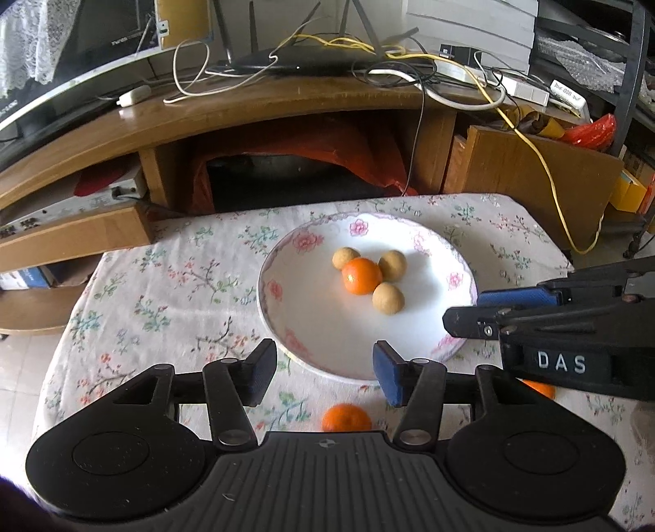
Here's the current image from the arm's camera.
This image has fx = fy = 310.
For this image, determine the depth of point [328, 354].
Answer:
Point [328, 354] appears at a camera distance of 0.229 m.
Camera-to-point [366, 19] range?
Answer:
From the viewpoint of this photo, point [366, 19] is 0.400 m away.
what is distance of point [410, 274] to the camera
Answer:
The estimated depth of point [410, 274] from the camera is 0.289 m.
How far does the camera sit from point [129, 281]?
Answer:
From the lens, point [129, 281] is about 0.289 m away.
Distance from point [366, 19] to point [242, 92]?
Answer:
The segment joining point [242, 92] and point [366, 19] has a length of 0.299 m.
